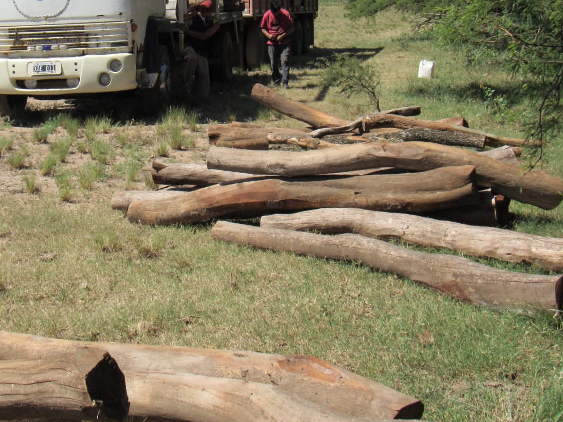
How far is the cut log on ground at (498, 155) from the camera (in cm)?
661.3
